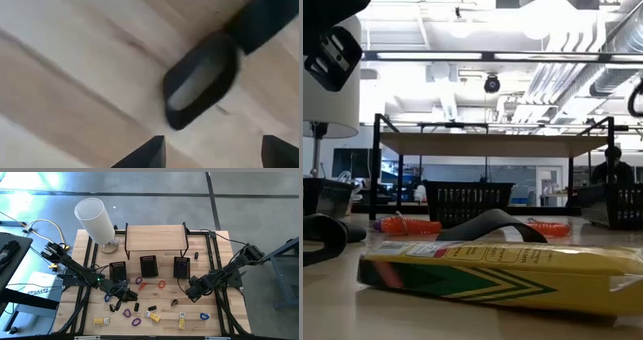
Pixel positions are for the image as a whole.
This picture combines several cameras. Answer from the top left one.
Work out how far the black clip at pixel (201, 86) is from the camera's viewpoint. (in centimetres) Reply in plain English.
Answer:
It's about 14.1 centimeters away.
How much farther from the viewer is pixel (51, 66) than pixel (268, 161)? (in centimetres) Reply in plain English.
Answer:
6.1 centimeters, approximately.
i need the depth for the table at pixel (25, 58)
(in centimetres) Reply in plain English.
Answer:
Around 15.0 centimeters.
